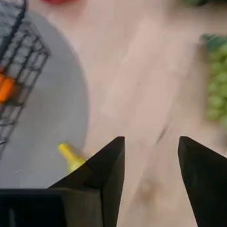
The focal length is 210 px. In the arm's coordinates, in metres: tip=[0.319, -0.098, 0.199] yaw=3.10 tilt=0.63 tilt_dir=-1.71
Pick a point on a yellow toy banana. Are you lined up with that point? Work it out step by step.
Yellow toy banana: pixel (70, 155)
Spot straight below the gripper: (128, 163)
Error right in the image: about -0.081 m
Error up in the image: about 0.011 m
Image right, in the arm's axes = (cos(yaw), sin(yaw)) = (cos(3.10), sin(3.10)) = (-0.999, 0.042)
Image up, in the arm's axes = (-sin(yaw), cos(yaw)) = (-0.042, -0.999)
Move = error right * image right + error up * image up = -0.081 * (-0.999, 0.042) + 0.011 * (-0.042, -0.999) = (0.080, -0.014) m
Goal = tip + move = (0.319, -0.098) + (0.080, -0.014) = (0.399, -0.112) m
Distance to move = sqrt(0.080^2 + (-0.014)^2) = 0.081 m
Lined up (within 0.02 m)? 0.081 >= 0.02, so no
